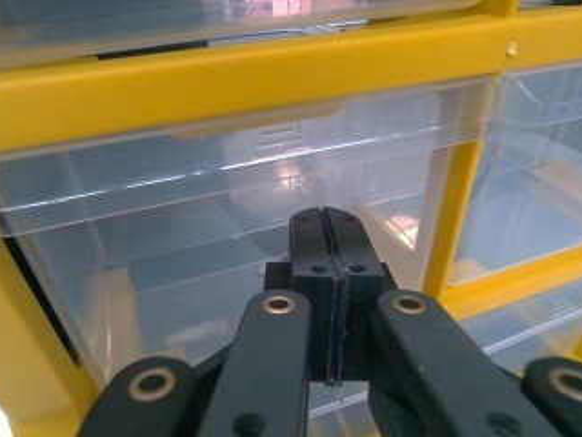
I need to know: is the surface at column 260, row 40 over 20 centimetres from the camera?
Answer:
No.
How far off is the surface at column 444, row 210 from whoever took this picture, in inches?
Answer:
4.9
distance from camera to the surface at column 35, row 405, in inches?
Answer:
3.8
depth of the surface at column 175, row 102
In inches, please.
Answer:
2.9
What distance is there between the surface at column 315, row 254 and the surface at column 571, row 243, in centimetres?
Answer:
13.7
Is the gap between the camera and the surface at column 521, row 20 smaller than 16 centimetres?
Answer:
Yes.
